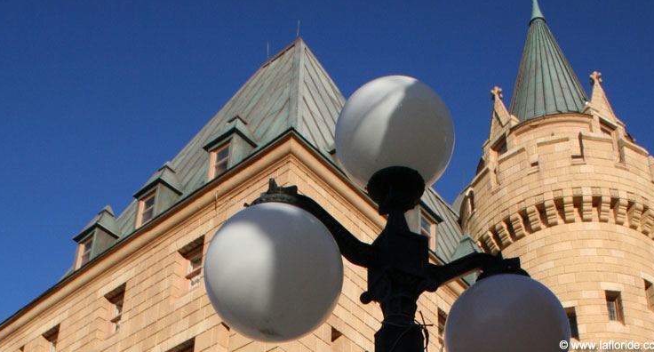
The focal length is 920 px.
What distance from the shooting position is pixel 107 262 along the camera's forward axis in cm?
2369

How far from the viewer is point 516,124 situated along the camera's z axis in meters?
29.9

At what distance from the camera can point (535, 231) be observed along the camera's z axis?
27.5 meters

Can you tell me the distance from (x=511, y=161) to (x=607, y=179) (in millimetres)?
3091

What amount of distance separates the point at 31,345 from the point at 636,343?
16217mm

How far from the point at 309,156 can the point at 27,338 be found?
402 inches

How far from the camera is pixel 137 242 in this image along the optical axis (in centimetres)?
2303

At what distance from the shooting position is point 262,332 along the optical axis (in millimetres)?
5026

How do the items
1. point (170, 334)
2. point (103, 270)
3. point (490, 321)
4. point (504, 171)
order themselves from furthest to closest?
point (504, 171), point (103, 270), point (170, 334), point (490, 321)

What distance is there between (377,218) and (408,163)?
16.0 m

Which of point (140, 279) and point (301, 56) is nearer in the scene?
point (140, 279)

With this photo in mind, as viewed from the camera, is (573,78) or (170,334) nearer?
(170,334)

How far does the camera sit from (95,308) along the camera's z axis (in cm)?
2311

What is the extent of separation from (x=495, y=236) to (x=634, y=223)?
13.6 feet

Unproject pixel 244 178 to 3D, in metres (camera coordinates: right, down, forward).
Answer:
(-1.86, 0.05, 20.96)

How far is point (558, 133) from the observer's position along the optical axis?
29.0 meters

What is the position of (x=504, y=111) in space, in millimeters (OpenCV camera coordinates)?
(5915, -2150, 30797)

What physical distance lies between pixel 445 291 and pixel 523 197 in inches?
211

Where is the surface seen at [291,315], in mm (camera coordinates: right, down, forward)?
(-190, 754, 5014)

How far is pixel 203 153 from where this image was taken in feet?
84.4

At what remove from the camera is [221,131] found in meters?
25.5

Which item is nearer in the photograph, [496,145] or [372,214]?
[372,214]

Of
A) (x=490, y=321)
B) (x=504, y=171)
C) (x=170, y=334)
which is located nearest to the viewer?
(x=490, y=321)
